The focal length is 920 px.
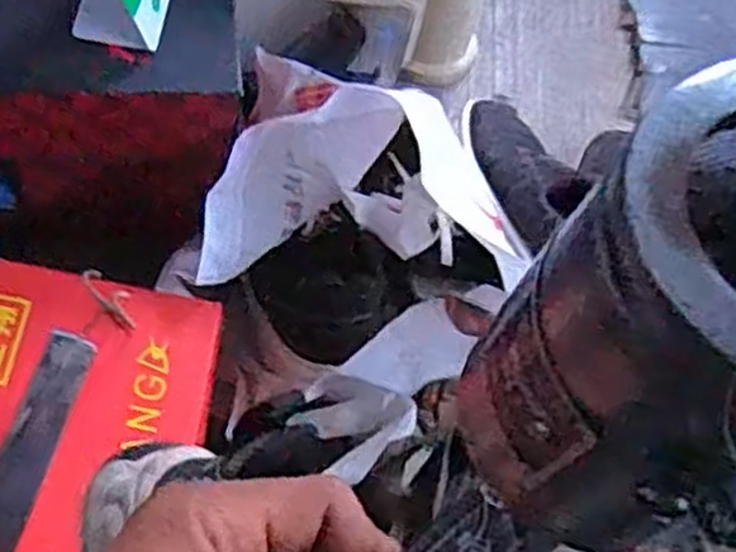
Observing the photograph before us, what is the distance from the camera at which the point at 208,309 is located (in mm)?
648

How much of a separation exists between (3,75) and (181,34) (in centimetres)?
12.2

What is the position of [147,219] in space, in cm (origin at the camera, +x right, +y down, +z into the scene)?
(-15.6, -3.9, 62.3)

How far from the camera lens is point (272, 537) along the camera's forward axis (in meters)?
0.28

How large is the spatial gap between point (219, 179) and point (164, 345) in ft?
0.40

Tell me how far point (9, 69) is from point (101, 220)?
0.401 feet

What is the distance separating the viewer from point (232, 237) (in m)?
0.64

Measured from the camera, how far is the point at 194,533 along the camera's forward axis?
0.848 ft

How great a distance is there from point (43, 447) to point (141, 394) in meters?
0.07

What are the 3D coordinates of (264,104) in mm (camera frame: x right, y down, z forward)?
(-91, -144, 760)

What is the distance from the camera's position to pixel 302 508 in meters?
0.28

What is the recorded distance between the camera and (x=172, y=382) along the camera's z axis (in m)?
0.62

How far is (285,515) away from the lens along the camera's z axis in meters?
0.28

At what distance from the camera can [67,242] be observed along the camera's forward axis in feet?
2.04

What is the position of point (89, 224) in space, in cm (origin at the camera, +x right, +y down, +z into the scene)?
(-19.8, -3.6, 62.0)

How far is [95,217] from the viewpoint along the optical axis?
620 mm
